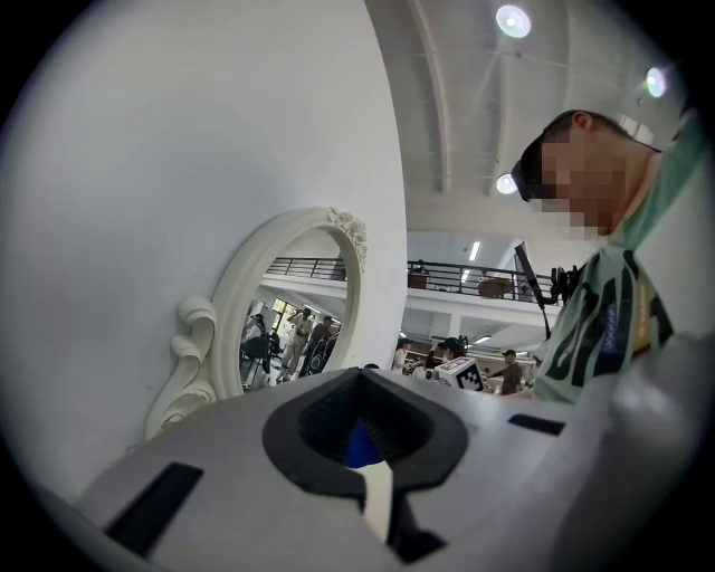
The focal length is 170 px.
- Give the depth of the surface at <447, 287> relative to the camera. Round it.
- approximately 166 in
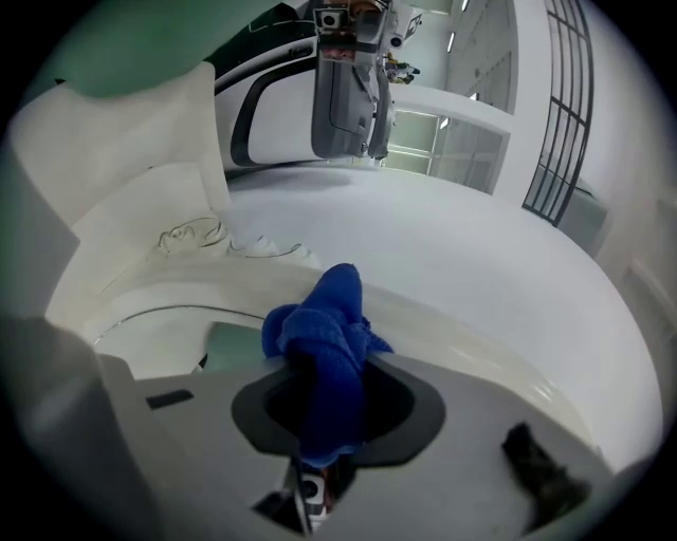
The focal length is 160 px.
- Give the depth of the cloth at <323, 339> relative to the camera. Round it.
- approximately 3 in
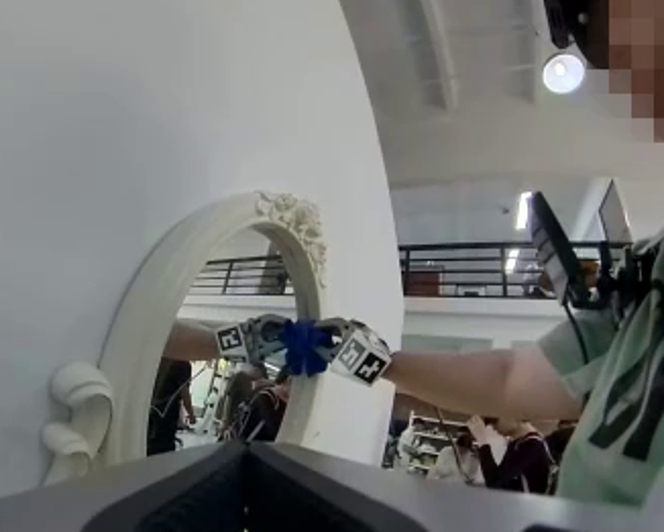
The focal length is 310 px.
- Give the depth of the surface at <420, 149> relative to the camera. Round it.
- approximately 228 in
